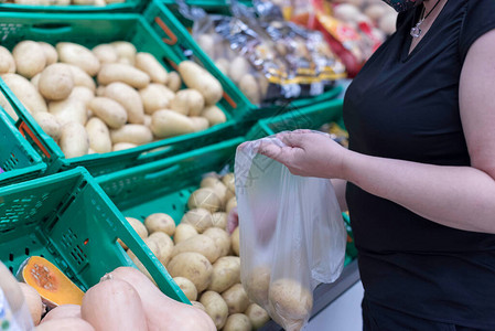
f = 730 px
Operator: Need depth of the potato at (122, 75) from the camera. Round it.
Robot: 171 cm
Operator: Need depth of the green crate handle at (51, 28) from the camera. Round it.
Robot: 168 cm
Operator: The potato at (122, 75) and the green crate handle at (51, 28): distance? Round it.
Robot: 19 cm
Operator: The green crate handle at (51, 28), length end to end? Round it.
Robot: 10 cm
